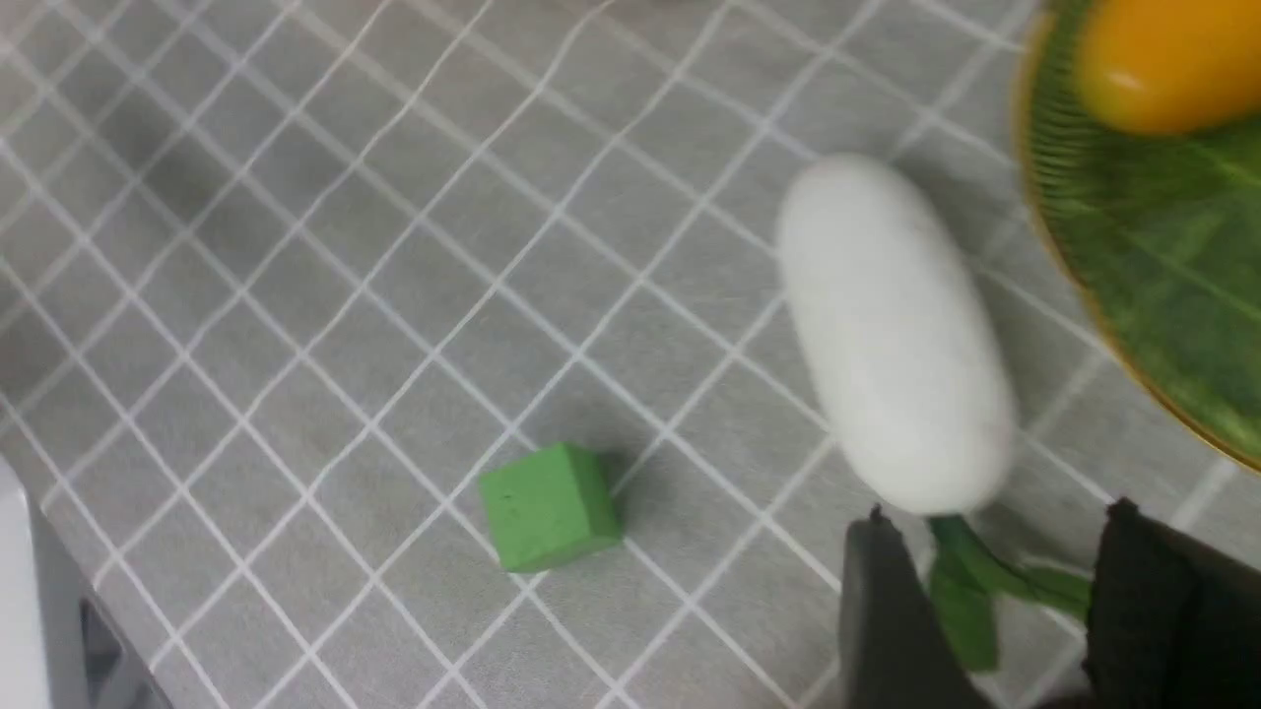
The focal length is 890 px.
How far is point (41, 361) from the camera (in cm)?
44.3
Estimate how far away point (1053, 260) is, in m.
0.317
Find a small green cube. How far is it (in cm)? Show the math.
Location: (545, 493)
Opposite edges: (491, 528), (606, 487)
Apparent size = sqrt((606 - 491)**2 + (528 - 487)**2) = 122 px
Real size ~ 4.4 cm
Distance from the camera = focal length * real size / apparent size = 890 * 4.4 / 122 = 32.1 cm
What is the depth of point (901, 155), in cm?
34.4
